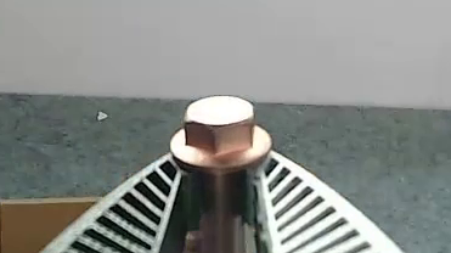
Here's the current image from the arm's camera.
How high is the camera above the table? 321 mm
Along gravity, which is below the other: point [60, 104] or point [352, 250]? point [60, 104]
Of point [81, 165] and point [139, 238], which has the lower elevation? point [81, 165]
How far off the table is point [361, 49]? 72 mm
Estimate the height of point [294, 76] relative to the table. 34 mm
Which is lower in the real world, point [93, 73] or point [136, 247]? point [93, 73]
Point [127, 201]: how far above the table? 238 mm
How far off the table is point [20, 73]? 21 mm
